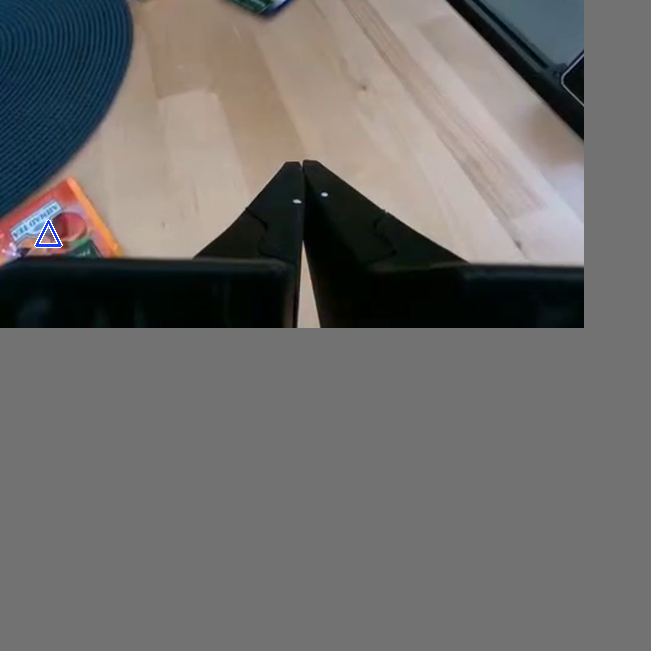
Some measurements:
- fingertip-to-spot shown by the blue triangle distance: 208 mm.
